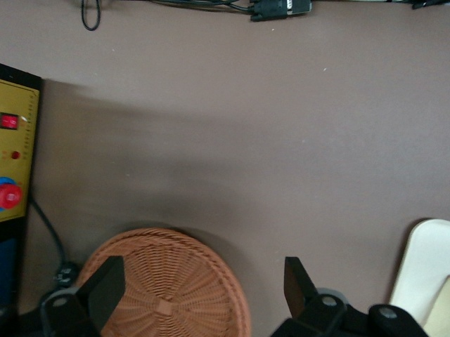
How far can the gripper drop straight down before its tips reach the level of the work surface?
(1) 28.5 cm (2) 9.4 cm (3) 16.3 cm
1
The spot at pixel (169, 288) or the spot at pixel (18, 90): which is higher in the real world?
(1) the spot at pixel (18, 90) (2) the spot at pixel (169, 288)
1
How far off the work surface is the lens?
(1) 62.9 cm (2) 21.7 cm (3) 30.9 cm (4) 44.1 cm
4
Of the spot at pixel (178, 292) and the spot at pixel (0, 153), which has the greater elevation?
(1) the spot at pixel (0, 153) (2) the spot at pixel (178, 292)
1
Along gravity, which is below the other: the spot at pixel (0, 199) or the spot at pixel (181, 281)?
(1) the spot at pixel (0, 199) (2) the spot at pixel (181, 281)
2
